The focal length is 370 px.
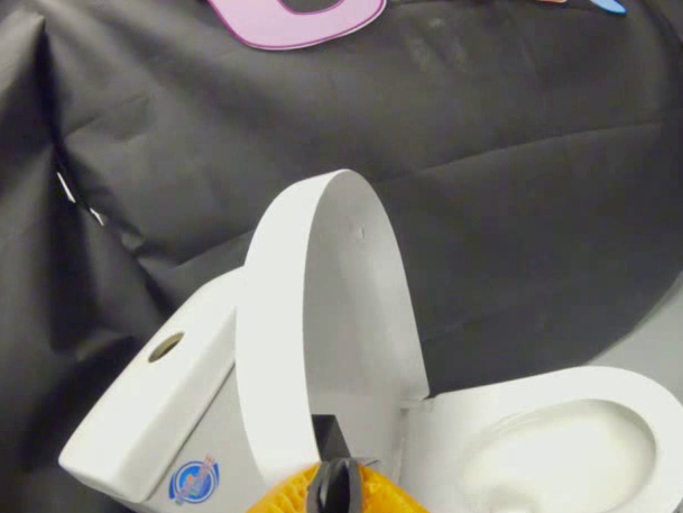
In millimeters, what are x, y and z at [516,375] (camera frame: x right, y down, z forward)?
(454, 331, 821)

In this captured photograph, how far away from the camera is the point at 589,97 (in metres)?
0.558

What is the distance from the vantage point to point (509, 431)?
1.391 feet

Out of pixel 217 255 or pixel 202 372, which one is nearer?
pixel 202 372

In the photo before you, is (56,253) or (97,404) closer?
(97,404)

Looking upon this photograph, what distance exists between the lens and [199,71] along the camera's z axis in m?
0.511

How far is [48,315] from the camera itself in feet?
1.129

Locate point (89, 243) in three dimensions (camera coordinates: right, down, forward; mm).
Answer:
(-419, -50, 515)

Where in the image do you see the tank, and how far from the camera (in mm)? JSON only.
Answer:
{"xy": [147, 415], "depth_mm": 223}

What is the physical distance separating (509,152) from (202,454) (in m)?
0.692

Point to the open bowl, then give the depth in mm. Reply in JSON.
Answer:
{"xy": [551, 466], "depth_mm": 409}

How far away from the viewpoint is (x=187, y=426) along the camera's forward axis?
0.798 feet

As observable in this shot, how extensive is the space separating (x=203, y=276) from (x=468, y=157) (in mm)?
529

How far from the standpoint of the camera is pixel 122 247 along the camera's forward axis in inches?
22.55

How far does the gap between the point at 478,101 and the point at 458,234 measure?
289mm

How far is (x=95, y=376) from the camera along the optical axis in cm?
36.9

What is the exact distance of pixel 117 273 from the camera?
53.2cm

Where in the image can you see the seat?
(668, 449)

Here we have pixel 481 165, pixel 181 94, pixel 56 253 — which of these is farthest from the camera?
pixel 481 165

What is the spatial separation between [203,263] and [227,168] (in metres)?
0.196
